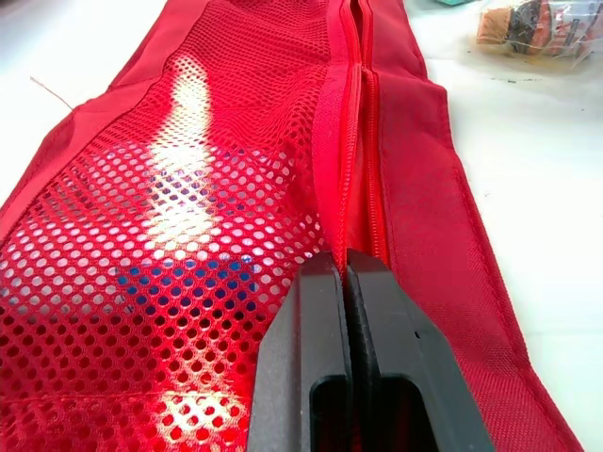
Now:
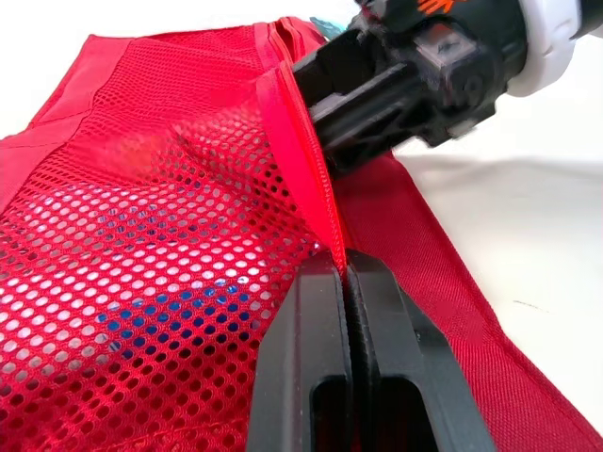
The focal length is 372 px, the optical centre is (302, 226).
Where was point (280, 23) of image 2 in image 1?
out of view
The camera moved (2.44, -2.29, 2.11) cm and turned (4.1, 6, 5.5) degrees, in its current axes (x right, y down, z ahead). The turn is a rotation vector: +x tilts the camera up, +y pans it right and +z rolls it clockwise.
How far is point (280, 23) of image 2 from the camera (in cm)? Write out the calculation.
In image 1: out of view, so can't triangulate
Depth by eye ≈ 23.8 cm
